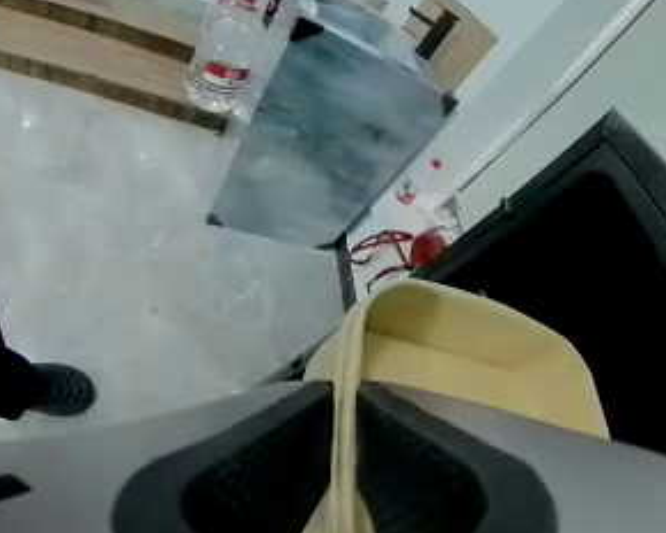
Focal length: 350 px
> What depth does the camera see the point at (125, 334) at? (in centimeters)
It's roughly 94.3 centimeters from the lens.
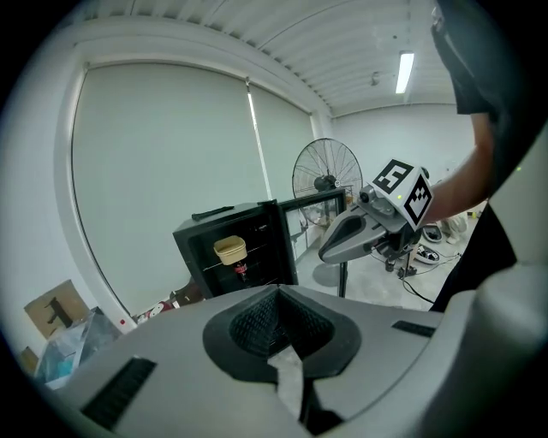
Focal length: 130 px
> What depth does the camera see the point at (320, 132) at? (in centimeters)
It's roughly 261.6 centimeters from the lens.
